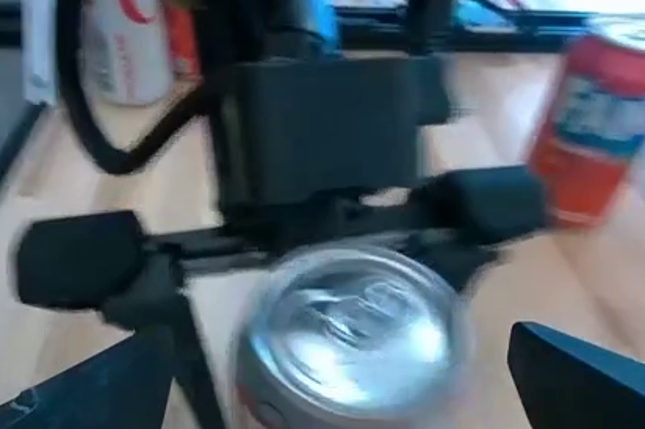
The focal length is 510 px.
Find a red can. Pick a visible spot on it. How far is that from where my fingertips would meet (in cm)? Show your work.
Where the fingertips would meet: at (354, 353), depth ≈ 10.9 cm
Red can: at (623, 74), depth ≈ 26.5 cm
Ahead = object depth - fingertip depth = 26.5 - 10.9 = 15.6 cm
Right of the fingertips ≈ 15.7 cm
Down from the fingertips ≈ -12.0 cm
Distance = √(ahead² + right² + down²) = √(15.6² + 15.7² + (-12.0)²) = 25.2 cm
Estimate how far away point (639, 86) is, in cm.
26.5
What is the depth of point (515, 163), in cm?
39.7
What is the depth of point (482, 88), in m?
0.49
